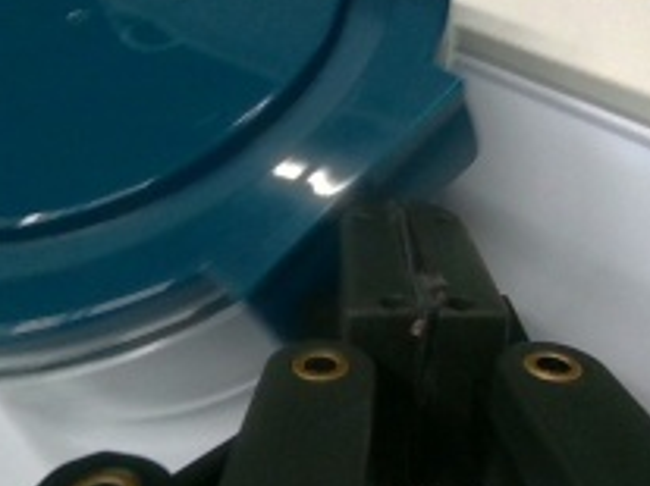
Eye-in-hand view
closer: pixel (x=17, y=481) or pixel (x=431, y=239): pixel (x=431, y=239)
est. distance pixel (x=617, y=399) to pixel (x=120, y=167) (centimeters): 8
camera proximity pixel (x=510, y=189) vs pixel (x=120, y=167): pixel (x=120, y=167)
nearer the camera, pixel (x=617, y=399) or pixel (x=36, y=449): pixel (x=617, y=399)
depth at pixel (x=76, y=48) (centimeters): 14
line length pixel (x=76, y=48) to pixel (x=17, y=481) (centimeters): 10
